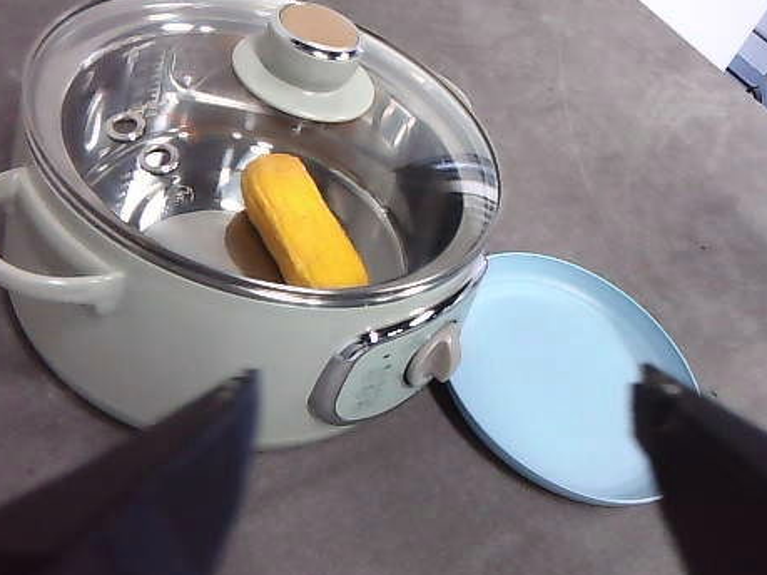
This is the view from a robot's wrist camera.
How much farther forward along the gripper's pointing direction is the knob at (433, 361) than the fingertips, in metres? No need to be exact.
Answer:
0.22 m.
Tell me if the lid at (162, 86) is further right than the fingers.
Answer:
No.
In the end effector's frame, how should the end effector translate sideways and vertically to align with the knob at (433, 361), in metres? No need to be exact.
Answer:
Left: 0.01 m, then down: 0.12 m.
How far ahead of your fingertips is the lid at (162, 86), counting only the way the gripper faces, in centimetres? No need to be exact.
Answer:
31 cm.
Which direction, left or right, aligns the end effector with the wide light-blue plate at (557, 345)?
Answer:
Right.
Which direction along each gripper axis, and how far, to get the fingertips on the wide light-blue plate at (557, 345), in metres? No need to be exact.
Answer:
Right: 0.08 m, then down: 0.19 m, then forward: 0.37 m.
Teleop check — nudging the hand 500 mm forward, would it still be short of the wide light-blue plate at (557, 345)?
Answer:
No.
